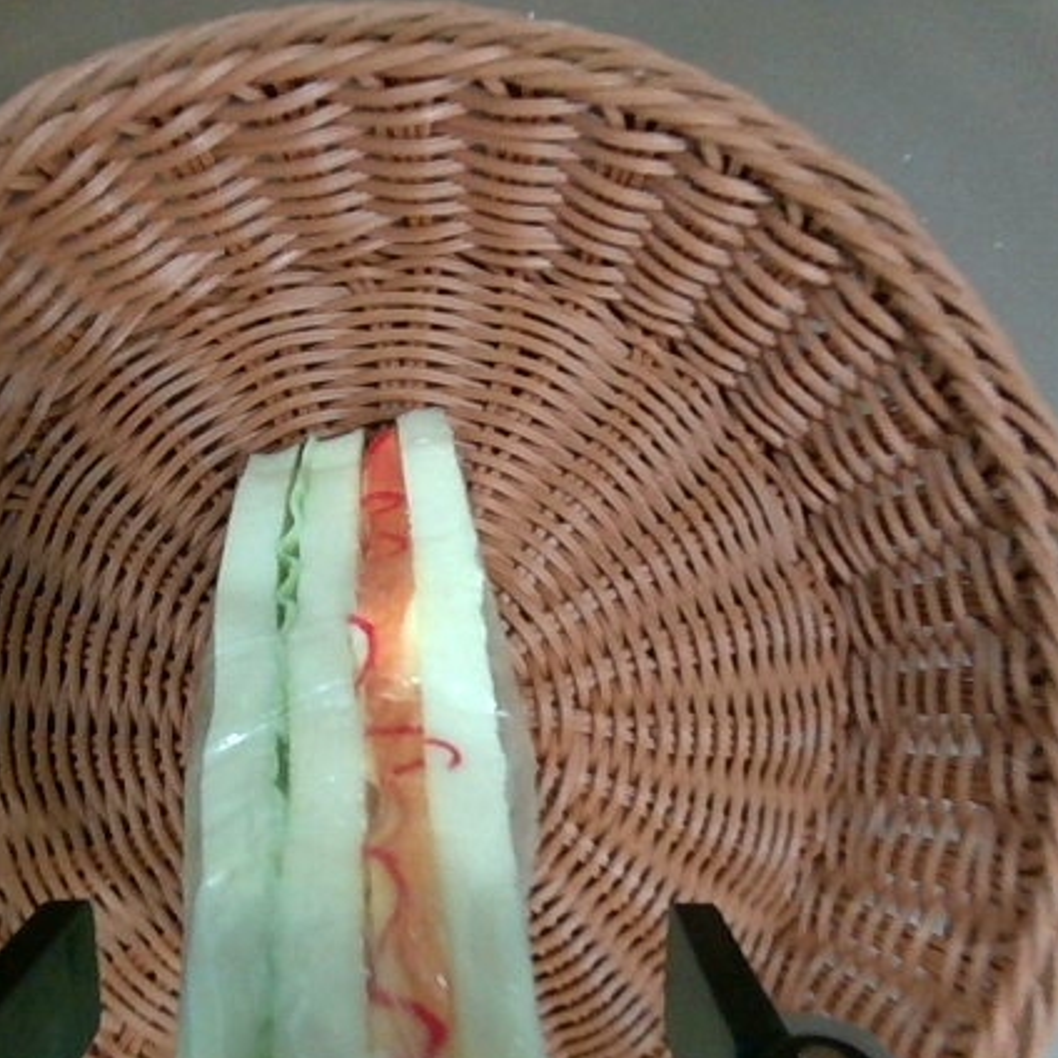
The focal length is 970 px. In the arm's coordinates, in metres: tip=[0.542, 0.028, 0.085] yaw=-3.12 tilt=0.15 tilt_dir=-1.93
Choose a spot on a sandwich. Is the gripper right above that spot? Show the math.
Sandwich: pixel (368, 819)
Where the gripper would land: (389, 916)
Offset right in the image ≈ -0.003 m
Offset up in the image ≈ 0.020 m
Image right, in the arm's axes = (cos(yaw), sin(yaw)) = (cos(-3.12), sin(-3.12)) = (-1.000, -0.022)
Image up, in the arm's axes = (-sin(yaw), cos(yaw)) = (0.022, -1.000)
Move = offset right * image right + offset up * image up = -0.003 * (-1.000, -0.022) + 0.020 * (0.022, -1.000) = (0.003, -0.020) m
New position = tip + move = (0.542, 0.028) + (0.003, -0.020) = (0.545, 0.008) m
Length of the move = sqrt(0.003^2 + (-0.020)^2) = 0.02022 m
Lined up (within 0.02 m)? 0.02022 >= 0.02, so no
